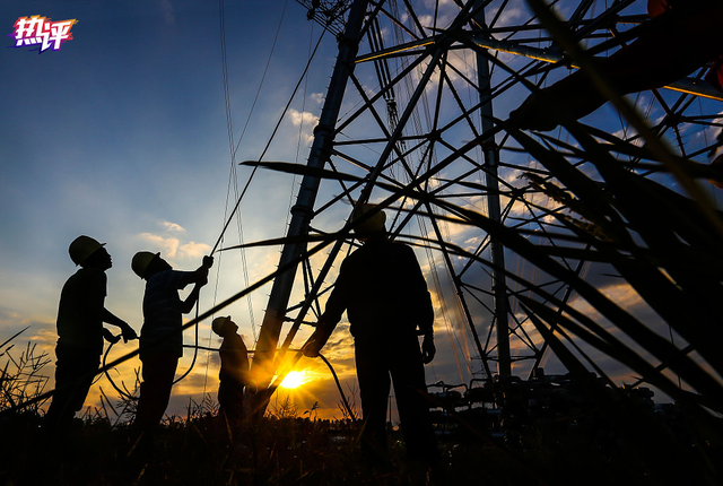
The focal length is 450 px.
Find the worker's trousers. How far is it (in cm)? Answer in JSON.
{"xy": [404, 393], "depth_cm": 257.9}
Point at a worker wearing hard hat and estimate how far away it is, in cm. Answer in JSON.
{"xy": [384, 333], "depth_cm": 271.2}
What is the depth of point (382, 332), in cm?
271.1
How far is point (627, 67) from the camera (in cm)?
117.0
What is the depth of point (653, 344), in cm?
70.9
